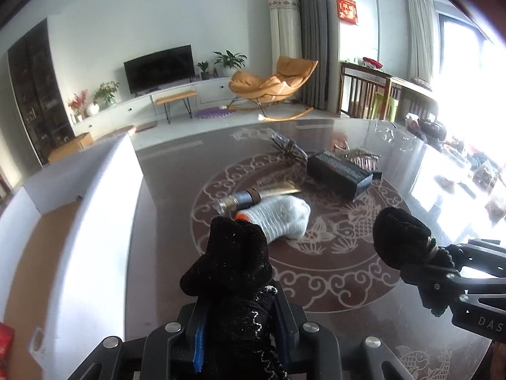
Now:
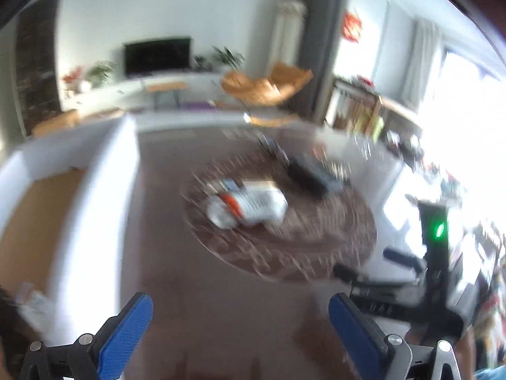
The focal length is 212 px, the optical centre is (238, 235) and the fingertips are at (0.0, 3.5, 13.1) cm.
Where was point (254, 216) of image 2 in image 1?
[272, 232]
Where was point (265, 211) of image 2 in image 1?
[285, 224]
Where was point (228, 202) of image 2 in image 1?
[240, 219]
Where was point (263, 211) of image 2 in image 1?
[282, 225]
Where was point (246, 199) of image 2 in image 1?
[262, 213]
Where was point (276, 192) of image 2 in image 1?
[297, 198]
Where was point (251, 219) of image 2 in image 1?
[269, 237]
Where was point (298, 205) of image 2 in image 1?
[325, 211]
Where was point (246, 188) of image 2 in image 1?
[261, 199]
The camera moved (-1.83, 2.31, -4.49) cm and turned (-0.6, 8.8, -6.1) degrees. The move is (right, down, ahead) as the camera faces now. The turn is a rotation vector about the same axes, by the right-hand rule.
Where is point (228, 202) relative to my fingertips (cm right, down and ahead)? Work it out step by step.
In image 1: (240, 219)
Lens distortion: small
Without the rotation = (240, 219) rotated by (0.6, -8.8, 6.1) degrees = (209, 215)
Parallax in x = 209 - 228 = -19 px
Pixels from centre = 209 - 238 = -29 px
Depth = (focal length × move right - pixels from centre × move ahead) / parallax = (212 × (-1.83) - (-29) × (-4.49)) / (-19) = (-387.96 - 130.21) / (-19) = -518.17 / (-19) = 27.3 cm
Right of the camera ≈ -1.4 cm
Down from the camera ≈ -4.4 cm
Offset = (right, down, depth) - fingertips = (-1.4, -4.4, 27.3) - (0.0, 3.5, 13.1) = (-1.4, -7.9, 14.2) cm
Between the fingers? no
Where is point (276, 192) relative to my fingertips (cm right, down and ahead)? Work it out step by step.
In image 1: (297, 198)
Lens distortion: too large to triangulate
Depth ≈ 29.7 cm
Right of the camera ≈ 5.5 cm
Down from the camera ≈ -6.3 cm
Offset = (right, down, depth) - fingertips = (5.5, -6.3, 29.7) - (0.0, 3.5, 13.1) = (5.5, -9.8, 16.6) cm
Between the fingers? no
